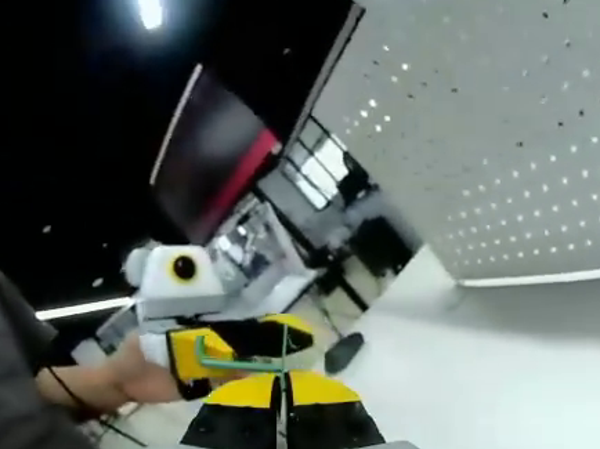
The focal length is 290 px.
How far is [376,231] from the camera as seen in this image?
270.0 cm

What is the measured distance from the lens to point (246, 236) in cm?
508.0

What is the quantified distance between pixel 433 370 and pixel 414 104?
32.9 cm

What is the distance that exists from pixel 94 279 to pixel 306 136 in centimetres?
464.6

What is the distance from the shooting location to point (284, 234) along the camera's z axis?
0.884 m

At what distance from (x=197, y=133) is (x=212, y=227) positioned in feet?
1.054

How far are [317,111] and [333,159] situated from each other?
484.4cm

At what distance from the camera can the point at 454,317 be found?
0.384m

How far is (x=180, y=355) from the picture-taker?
0.157 m

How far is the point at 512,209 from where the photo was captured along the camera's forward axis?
267 mm

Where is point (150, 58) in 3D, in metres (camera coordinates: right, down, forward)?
(-1.248, -1.438, 1.968)

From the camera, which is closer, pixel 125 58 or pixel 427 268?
pixel 427 268

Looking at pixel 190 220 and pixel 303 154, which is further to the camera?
pixel 303 154

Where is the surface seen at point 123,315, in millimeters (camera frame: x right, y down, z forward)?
(-3223, 1666, 4492)

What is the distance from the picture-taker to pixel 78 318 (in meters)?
3.890

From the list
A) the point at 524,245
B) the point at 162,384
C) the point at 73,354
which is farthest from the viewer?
the point at 73,354

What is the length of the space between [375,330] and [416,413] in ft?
0.864

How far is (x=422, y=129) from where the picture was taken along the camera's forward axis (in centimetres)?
30.3

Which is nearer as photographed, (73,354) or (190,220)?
(190,220)

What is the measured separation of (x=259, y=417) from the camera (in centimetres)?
7.0

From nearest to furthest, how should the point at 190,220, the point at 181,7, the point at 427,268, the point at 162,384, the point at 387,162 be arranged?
1. the point at 162,384
2. the point at 387,162
3. the point at 427,268
4. the point at 190,220
5. the point at 181,7

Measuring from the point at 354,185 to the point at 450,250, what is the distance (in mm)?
2640

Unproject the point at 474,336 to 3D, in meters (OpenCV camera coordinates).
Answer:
(0.231, 0.143, 0.314)
